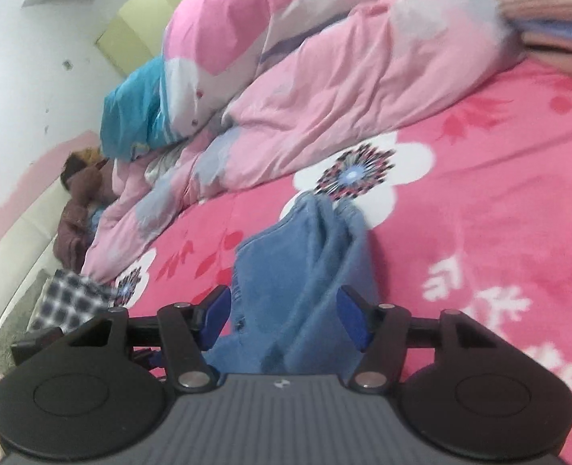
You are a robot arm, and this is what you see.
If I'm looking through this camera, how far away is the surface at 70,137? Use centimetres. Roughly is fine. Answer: The camera is 137 cm from the surface at 70,137.
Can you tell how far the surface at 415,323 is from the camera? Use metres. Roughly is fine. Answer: The depth is 0.09 m.
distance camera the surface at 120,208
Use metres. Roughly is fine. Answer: It's 0.92 m away.
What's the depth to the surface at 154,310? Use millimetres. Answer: The depth is 509 mm.
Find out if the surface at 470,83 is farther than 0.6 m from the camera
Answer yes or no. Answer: no
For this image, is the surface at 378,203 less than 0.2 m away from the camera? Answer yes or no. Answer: no
